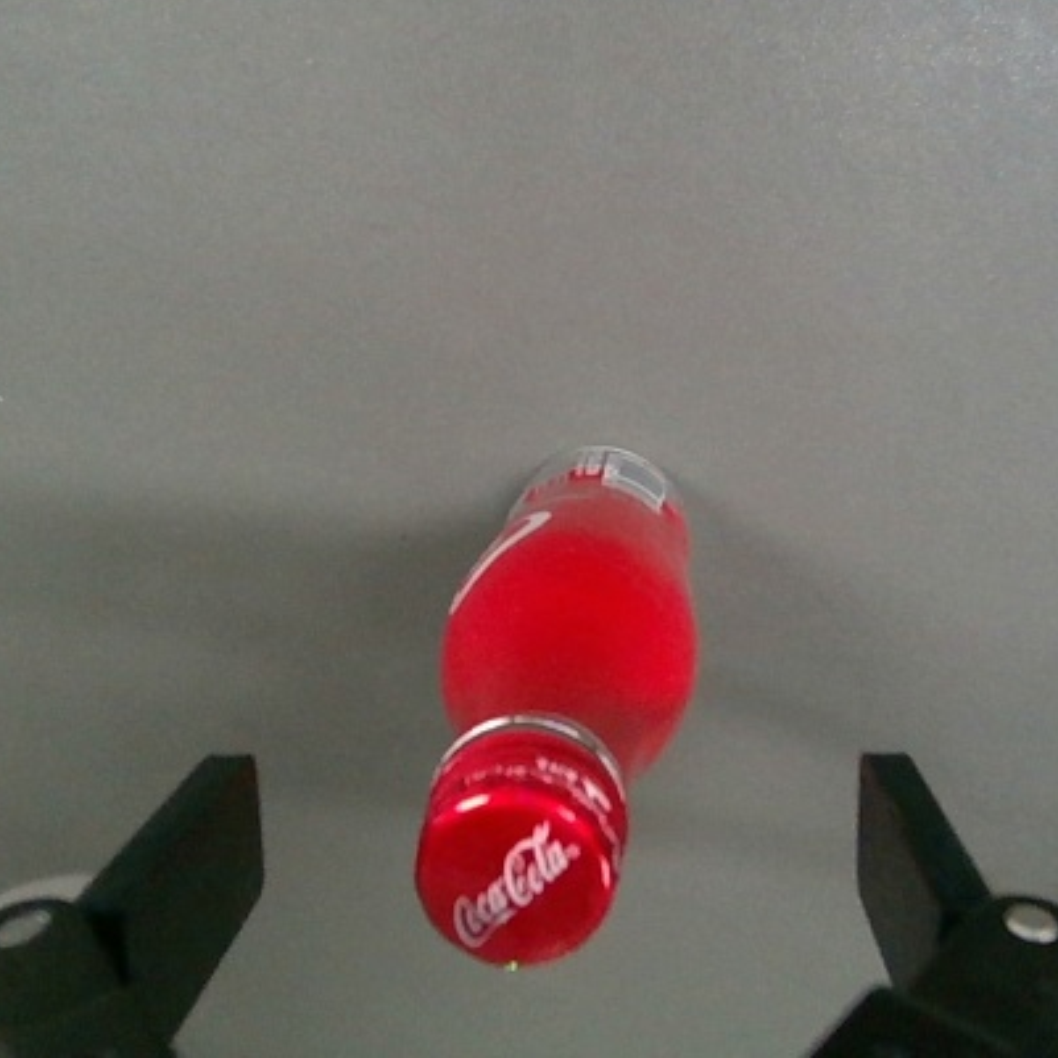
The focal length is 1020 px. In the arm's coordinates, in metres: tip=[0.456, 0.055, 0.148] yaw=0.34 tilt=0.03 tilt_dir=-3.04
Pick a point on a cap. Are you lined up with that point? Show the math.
Cap: at (523, 874)
Spot straight below the gripper: (547, 775)
Error right in the image ≈ 0.001 m
Error up in the image ≈ 0.002 m
Image right, in the arm's axes = (cos(yaw), sin(yaw)) = (cos(0.34), sin(0.34)) = (0.943, 0.333)
Image up, in the arm's axes = (-sin(yaw), cos(yaw)) = (-0.333, 0.943)
Move = error right × image right + error up × image up = 0.001 × (0.943, 0.333) + 0.002 × (-0.333, 0.943) = (0.000, 0.002) m
Goal = tip + move = (0.456, 0.055) + (0.000, 0.002) = (0.456, 0.057) m
Distance to move = √(0.000² + 0.002²) = 0.002 m
Lined up (within 0.02 m)? 0.002 < 0.02, so yes
